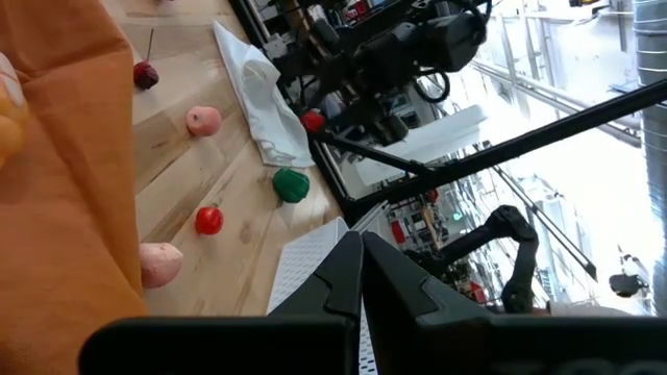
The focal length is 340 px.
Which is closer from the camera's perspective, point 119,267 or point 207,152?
point 119,267

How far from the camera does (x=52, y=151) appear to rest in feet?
0.605

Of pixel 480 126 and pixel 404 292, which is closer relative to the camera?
pixel 404 292

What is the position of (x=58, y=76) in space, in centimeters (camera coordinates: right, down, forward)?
(-16.9, -7.0, 20.4)

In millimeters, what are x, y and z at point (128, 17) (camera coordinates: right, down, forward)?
(-194, -162, 311)

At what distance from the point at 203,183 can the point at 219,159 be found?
53mm

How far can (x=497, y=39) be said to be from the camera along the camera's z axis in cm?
387.0

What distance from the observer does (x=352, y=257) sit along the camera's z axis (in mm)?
83

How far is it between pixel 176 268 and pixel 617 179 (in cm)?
367.0

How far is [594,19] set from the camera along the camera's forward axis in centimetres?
264.3

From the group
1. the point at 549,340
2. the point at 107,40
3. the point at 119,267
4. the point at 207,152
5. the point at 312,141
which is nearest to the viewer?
the point at 549,340

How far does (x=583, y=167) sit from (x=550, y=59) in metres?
1.126

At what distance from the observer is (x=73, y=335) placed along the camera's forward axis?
147 millimetres

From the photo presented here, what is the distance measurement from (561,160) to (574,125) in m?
3.491

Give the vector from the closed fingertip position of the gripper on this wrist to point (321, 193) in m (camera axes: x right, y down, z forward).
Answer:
(-0.042, -0.013, 0.611)

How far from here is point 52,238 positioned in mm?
158

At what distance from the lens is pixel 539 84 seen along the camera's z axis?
3.513 m

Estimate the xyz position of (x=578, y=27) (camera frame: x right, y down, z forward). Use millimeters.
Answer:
(2111, -1419, 2902)

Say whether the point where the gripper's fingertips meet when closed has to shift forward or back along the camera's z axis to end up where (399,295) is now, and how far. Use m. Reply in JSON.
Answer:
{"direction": "back", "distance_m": 0.044}

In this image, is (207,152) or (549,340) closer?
(549,340)

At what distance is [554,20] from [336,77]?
366.4cm

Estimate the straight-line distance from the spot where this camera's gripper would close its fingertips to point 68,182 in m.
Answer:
0.174

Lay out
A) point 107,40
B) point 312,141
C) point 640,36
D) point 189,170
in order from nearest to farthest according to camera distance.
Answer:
point 107,40 → point 189,170 → point 312,141 → point 640,36

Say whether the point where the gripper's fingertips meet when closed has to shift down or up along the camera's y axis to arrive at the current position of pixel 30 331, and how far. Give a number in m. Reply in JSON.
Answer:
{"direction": "down", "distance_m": 0.038}

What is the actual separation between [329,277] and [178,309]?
224 millimetres

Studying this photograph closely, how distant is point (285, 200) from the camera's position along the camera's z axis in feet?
1.680

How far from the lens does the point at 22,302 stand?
13.7 centimetres
